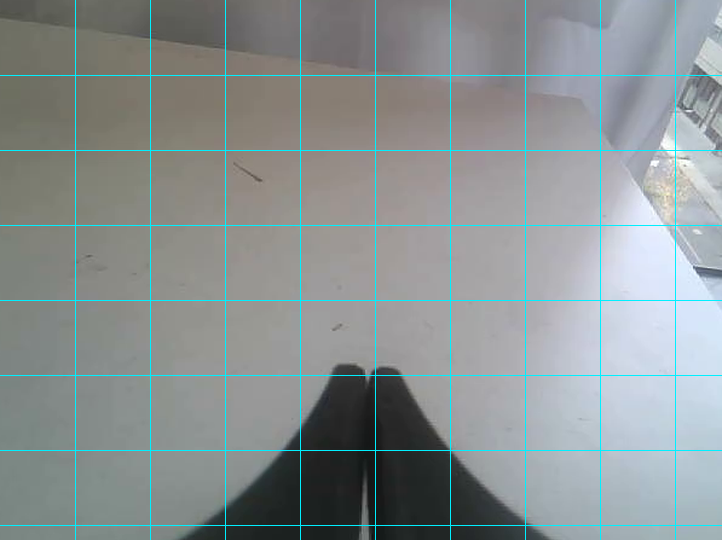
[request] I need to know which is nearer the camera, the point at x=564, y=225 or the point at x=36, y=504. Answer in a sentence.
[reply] The point at x=36, y=504 sits closer.
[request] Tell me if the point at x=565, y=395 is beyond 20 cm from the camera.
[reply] Yes
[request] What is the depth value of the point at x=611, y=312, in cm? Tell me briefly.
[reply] Around 34.4 cm.
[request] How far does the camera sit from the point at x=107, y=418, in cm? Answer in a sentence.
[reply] The depth is 25.3 cm.
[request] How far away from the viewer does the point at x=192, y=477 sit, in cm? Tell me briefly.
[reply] About 23.4 cm from the camera.
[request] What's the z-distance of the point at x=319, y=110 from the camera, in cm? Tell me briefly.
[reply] About 54.3 cm.
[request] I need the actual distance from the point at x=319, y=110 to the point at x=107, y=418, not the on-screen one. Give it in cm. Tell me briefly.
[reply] Somewhere around 36.3 cm.
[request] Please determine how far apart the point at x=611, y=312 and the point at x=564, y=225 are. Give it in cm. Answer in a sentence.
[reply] My estimate is 9.4 cm.
